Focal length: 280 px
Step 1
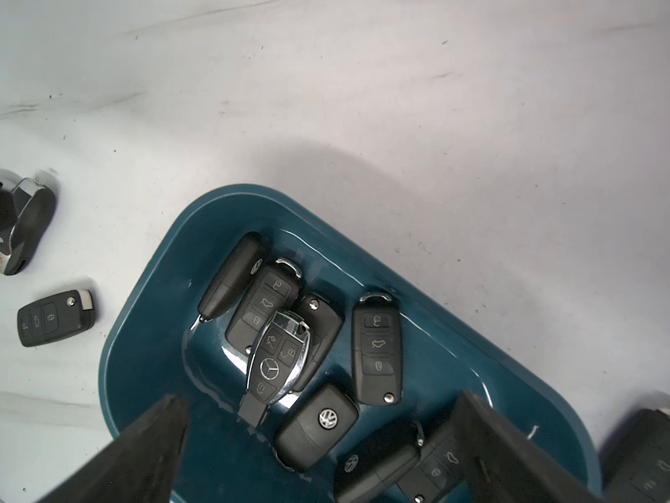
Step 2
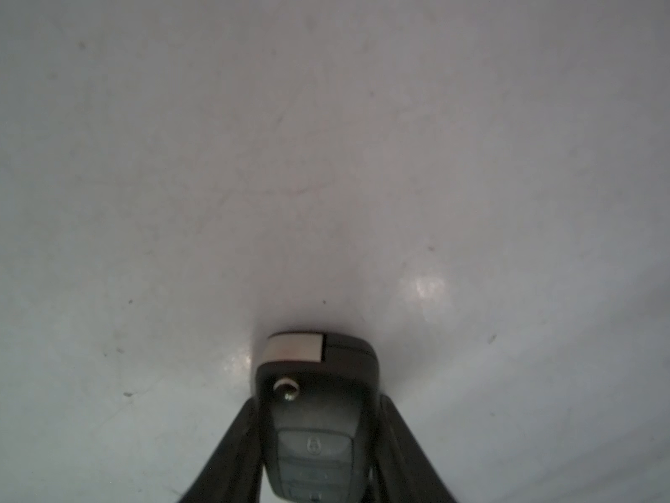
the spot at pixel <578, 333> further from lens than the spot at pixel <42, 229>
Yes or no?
yes
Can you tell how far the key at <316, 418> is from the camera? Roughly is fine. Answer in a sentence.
As far as I can tell, the key at <316, 418> is 7 centimetres from the camera.
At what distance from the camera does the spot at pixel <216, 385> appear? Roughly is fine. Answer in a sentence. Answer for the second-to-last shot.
In camera coordinates, the spot at pixel <216, 385> has a depth of 21 centimetres.
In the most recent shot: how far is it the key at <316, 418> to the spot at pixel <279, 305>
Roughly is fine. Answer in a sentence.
The distance separating the key at <316, 418> and the spot at pixel <279, 305> is roughly 3 centimetres.
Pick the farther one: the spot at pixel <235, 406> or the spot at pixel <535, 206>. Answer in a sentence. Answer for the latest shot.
Given the spot at pixel <235, 406> and the spot at pixel <535, 206>, the farther one from the lens is the spot at pixel <235, 406>.
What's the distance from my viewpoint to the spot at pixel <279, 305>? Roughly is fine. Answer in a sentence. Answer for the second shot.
The spot at pixel <279, 305> lies at roughly 8 centimetres from the camera.
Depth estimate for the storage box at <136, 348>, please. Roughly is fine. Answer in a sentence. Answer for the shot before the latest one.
The range from the camera to the storage box at <136, 348> is 16 centimetres.
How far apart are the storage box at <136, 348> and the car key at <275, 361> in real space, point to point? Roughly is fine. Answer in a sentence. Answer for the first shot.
The actual distance between the storage box at <136, 348> and the car key at <275, 361> is close to 8 centimetres.
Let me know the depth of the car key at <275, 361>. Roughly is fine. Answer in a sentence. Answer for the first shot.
The car key at <275, 361> lies at roughly 18 centimetres from the camera.
